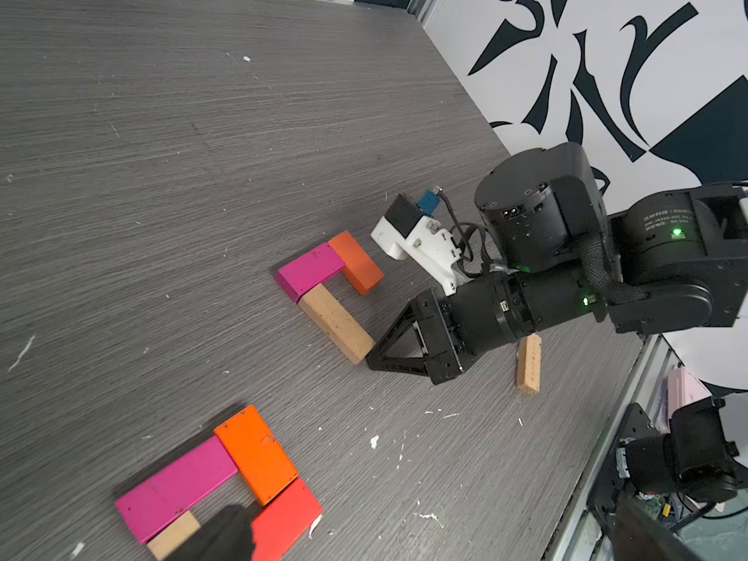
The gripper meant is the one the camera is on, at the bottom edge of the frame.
> Is the light pink block at (x=190, y=478) or the magenta block at (x=317, y=266) nearer my end effector? Format: JSON
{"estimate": "light pink block"}
> Right or left: which way to slide the gripper toward the orange block at (x=246, y=436)? Format: JSON
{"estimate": "left"}
> Report the distance the orange block at (x=246, y=436) lies ahead of the fingertips along the gripper's heading. Report lengths in inches. Format: JSON
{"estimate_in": 5.5}
